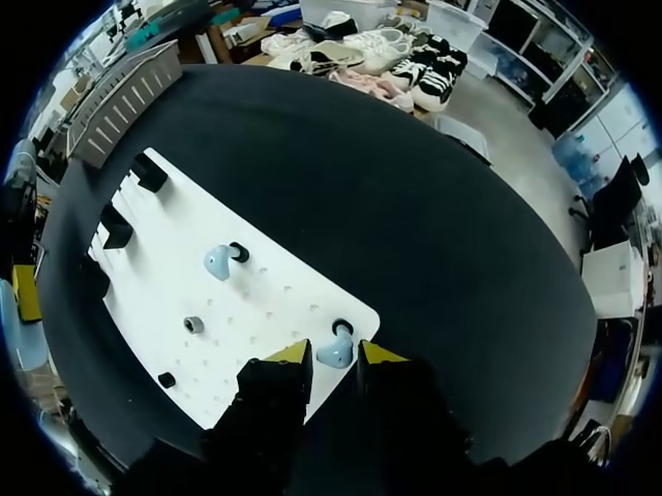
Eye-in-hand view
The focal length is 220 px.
Would you say the earbud at (x=336, y=350) is behind the spot at pixel (x=358, y=195), depth-wise, from the camera's view?
Options: Yes | No
No
Identify the one closer to the camera: the spot at pixel (x=203, y=296) or the spot at pixel (x=267, y=148).
Options: the spot at pixel (x=203, y=296) | the spot at pixel (x=267, y=148)
the spot at pixel (x=203, y=296)
How far into the scene is the spot at pixel (x=482, y=392), counting from the camera?
Options: 9 in | 5 in
5 in
I'm checking: the spot at pixel (x=432, y=298) further than 3 in from the camera?
Options: No | Yes
Yes
